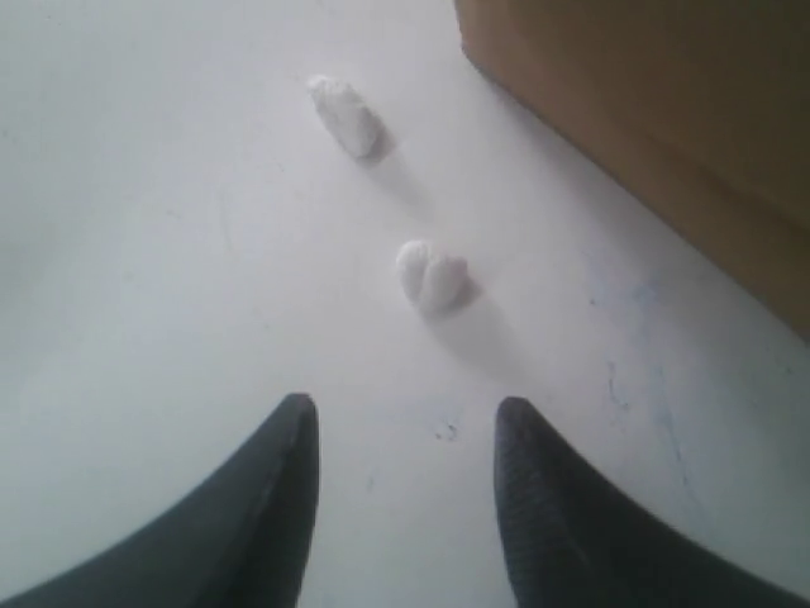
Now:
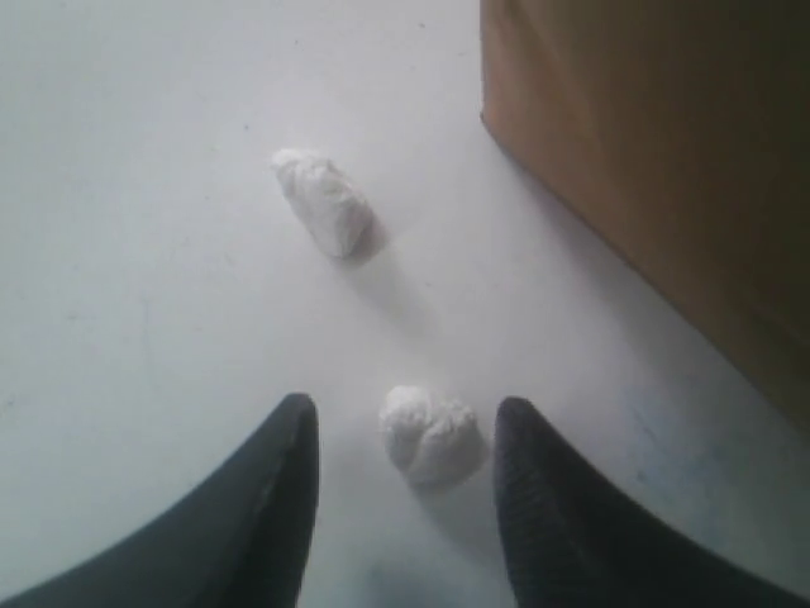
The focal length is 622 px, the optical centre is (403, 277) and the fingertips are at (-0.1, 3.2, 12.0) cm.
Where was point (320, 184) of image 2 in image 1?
[343, 96]
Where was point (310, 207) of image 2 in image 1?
[337, 116]
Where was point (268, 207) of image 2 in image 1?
[306, 121]
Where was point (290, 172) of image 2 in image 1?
[321, 92]
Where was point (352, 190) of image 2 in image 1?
[367, 105]
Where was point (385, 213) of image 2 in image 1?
[392, 124]
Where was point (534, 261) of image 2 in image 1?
[507, 153]
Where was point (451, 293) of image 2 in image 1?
[445, 178]
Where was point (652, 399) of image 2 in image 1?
[602, 248]
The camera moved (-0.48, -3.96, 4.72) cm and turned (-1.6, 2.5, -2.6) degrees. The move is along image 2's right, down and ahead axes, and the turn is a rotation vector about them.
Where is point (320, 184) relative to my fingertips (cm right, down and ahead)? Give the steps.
Same point in image 1: (343, 96)
Lens distortion: small
With the camera's turn undone = (343, 96) rotated by (1.6, -2.5, 2.6) degrees = (324, 73)
Shift in y = 73 - 184 = -111 px
Pixels from centre = 73 - 277 = -204 px
Depth = (focal length × move down - pixels from centre × move ahead) / shift = (622 × (-3.96) - (-204) × 4.72) / (-111) = (-2463.12 - (-962.88)) / (-111) = -1500.24 / (-111) = 13.5 cm
Right of the camera = (x - centre x) × depth / focal length = (320 - 403) × 13.5 / 622 = -1.8 cm
Down from the camera = (y - centre y) × depth / focal length = (184 - 277) × 13.5 / 622 = -2.0 cm
Offset = (right, down, depth) - fingertips = (-1.8, -2.0, 13.5) - (-0.1, 3.2, 12.0) = (-1.7, -5.2, 1.5) cm
Would closing now pinch that exact spot? no
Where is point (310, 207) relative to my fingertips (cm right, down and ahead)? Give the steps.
Same point in image 1: (337, 116)
Lens distortion: small
With the camera's turn undone = (337, 116) rotated by (1.6, -2.5, 2.6) degrees = (317, 93)
Shift in y = 93 - 207 = -114 px
Pixels from centre = 93 - 277 = -184 px
Depth = (focal length × move down - pixels from centre × move ahead) / shift = (622 × (-3.96) - (-184) × 4.72) / (-114) = (-2463.12 - (-868.48)) / (-114) = -1594.64 / (-114) = 14.0 cm
Right of the camera = (x - centre x) × depth / focal length = (310 - 403) × 14.0 / 622 = -2.1 cm
Down from the camera = (y - centre y) × depth / focal length = (207 - 277) × 14.0 / 622 = -1.6 cm
Offset = (right, down, depth) - fingertips = (-2.1, -1.6, 14.0) - (-0.1, 3.2, 12.0) = (-2.0, -4.8, 2.0) cm
Would closing now pinch that exact spot? no
